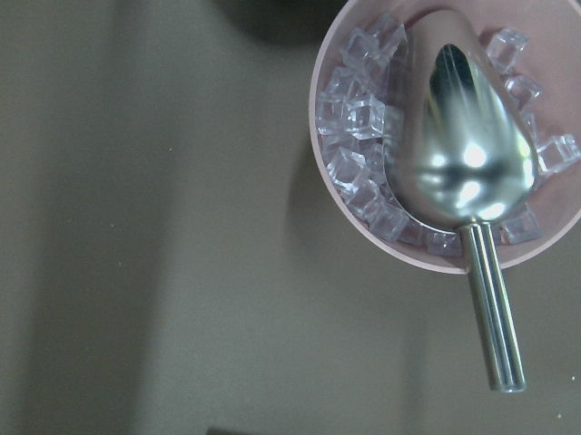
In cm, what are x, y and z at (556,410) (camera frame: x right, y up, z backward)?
(23.9, -17.6, -37.7)

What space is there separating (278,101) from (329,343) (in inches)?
8.08

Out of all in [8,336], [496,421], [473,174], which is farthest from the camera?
[496,421]

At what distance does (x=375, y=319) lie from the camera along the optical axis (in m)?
0.36

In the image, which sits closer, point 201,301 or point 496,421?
point 201,301

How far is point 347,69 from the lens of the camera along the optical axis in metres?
0.28

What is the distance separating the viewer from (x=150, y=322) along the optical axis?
0.34 m

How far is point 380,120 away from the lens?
11.49 inches

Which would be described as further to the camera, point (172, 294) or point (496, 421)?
point (496, 421)

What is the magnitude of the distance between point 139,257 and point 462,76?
26.9cm

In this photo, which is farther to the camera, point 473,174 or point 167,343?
point 167,343

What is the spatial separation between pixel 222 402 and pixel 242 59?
28.0cm

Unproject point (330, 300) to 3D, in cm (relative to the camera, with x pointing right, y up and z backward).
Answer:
(3.3, -7.1, -35.1)

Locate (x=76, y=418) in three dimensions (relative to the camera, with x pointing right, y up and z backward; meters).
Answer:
(-0.171, -0.161, -0.332)

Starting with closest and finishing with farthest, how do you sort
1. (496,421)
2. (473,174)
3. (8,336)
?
(473,174) < (8,336) < (496,421)

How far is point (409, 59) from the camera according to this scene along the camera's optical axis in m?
0.29

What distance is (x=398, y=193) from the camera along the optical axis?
10.83 inches

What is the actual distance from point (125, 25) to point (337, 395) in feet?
1.13

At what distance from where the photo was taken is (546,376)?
0.38m

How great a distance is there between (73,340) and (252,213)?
17.3 cm

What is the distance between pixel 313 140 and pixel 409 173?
0.219ft

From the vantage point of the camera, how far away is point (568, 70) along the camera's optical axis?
0.29 m

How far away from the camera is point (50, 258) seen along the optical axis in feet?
1.07
